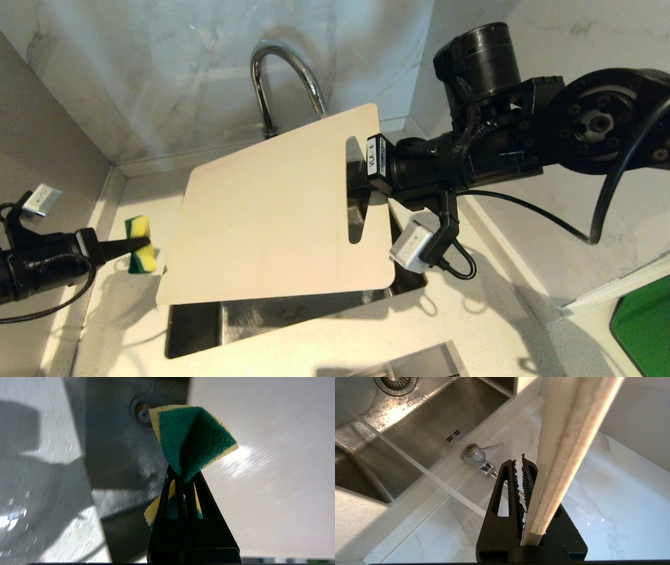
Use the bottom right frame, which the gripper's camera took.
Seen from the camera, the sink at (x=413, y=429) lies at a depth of 20.9 inches.
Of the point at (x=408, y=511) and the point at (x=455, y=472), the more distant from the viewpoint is the point at (x=455, y=472).
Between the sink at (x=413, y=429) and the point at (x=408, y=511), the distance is 10.1 inches.
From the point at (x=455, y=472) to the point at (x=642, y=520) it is 26.2 inches.
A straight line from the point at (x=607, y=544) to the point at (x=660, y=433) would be 16.1 inches long.
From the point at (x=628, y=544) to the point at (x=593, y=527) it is 4.7 inches.
